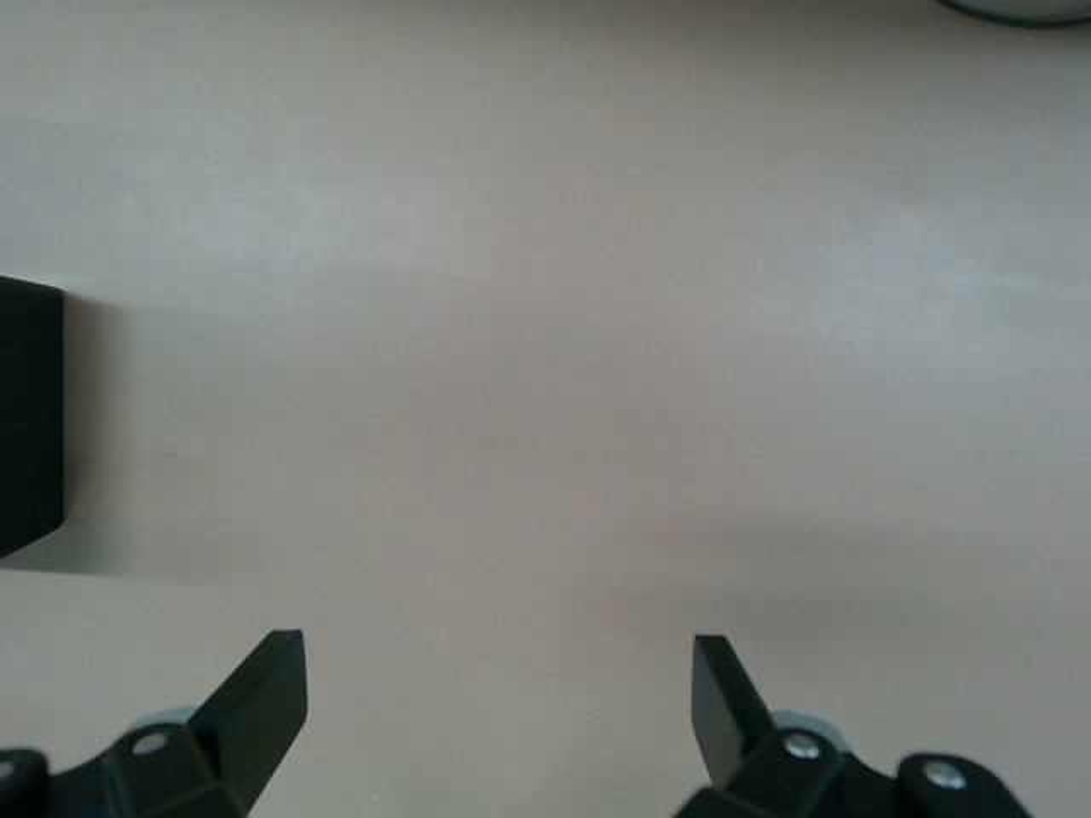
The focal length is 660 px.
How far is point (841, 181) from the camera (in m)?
0.58
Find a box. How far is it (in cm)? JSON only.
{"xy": [29, 418], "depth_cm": 54.4}
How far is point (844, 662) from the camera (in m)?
0.64
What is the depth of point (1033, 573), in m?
0.63
